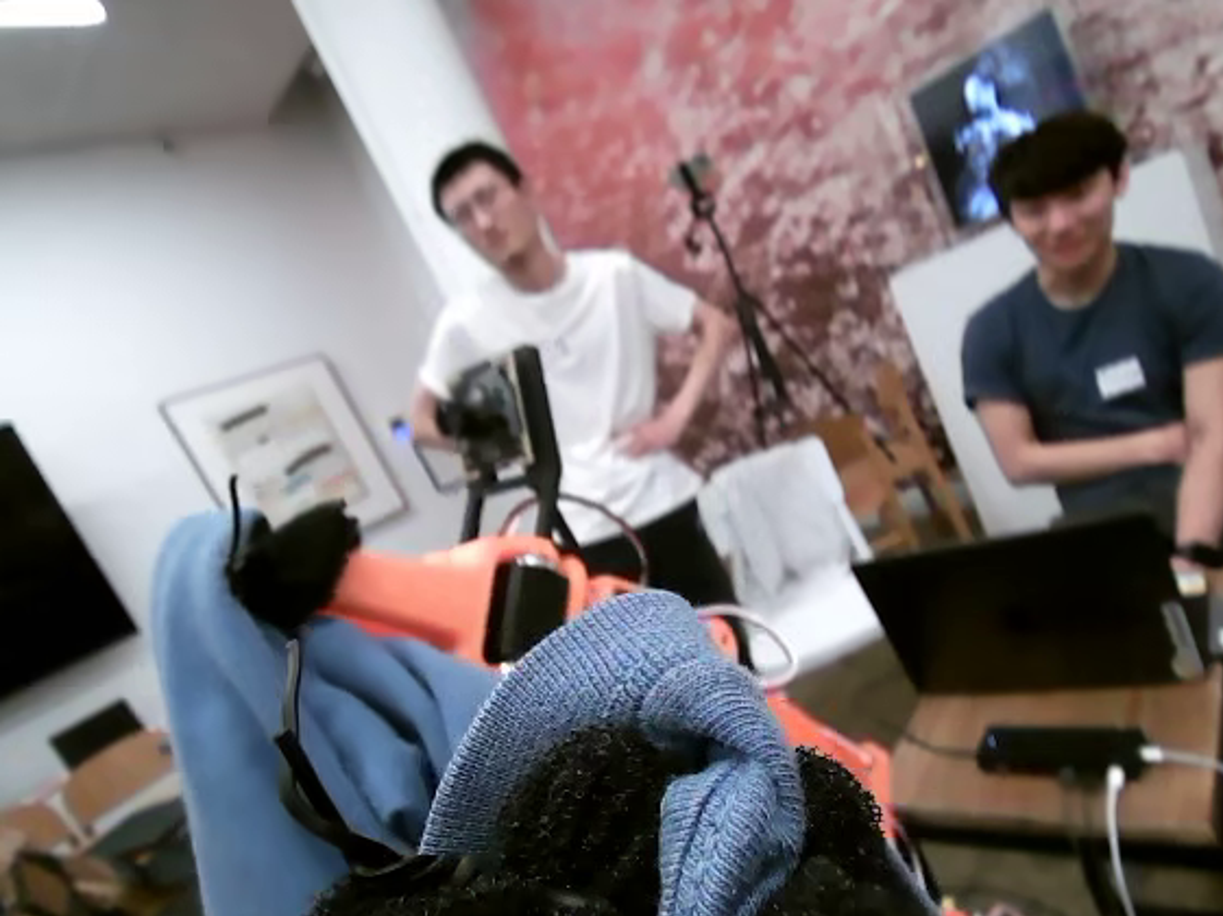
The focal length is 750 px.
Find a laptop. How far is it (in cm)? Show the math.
Position in the image: (1062, 609)
Endpoints: (890, 641), (1178, 593)
Apparent size = sqrt((1178 - 890)^2 + (641 - 593)^2) = 292 px
Real size: about 29.7 cm
Depth = focal length * real size / apparent size = 750 * 29.7 / 292 = 76.3 cm
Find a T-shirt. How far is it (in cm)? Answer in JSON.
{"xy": [1097, 369], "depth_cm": 114.9}
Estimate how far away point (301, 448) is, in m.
3.585
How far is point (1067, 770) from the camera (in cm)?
72.2
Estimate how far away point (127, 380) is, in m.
3.200
